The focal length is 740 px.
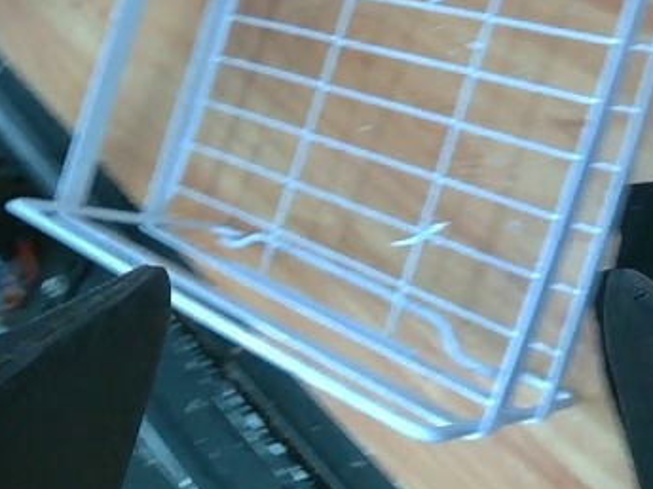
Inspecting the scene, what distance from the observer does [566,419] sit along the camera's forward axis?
1.114ft

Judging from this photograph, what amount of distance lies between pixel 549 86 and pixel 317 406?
8.67 inches

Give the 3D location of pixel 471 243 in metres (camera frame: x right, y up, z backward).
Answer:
(0.075, 0.001, -0.376)

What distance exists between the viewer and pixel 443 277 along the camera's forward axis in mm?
384

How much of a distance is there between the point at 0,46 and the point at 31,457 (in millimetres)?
640

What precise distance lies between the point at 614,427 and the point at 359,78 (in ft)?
0.77

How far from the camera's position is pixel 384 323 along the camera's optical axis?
404 mm

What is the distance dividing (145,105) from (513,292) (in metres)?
0.31

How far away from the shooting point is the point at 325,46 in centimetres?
44.7

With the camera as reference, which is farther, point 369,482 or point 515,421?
point 369,482

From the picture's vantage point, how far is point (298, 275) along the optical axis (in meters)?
0.44

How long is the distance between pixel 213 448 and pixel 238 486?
2.9cm

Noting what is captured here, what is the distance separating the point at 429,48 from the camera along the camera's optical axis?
403 millimetres

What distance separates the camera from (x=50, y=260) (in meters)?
0.57

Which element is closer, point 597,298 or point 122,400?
point 122,400

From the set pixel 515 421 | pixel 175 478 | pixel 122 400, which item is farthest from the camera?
pixel 175 478

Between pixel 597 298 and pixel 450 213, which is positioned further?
pixel 450 213

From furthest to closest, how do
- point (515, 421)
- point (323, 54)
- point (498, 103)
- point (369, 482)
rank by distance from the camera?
point (323, 54) > point (369, 482) > point (498, 103) > point (515, 421)

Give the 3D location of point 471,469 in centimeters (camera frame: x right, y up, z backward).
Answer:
(7.2, -11.0, -36.6)

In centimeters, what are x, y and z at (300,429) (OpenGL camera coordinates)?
(-1.3, -10.6, -43.9)

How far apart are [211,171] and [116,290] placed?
1.196 feet

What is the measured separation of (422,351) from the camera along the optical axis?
0.39 m

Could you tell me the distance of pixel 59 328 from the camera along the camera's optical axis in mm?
114
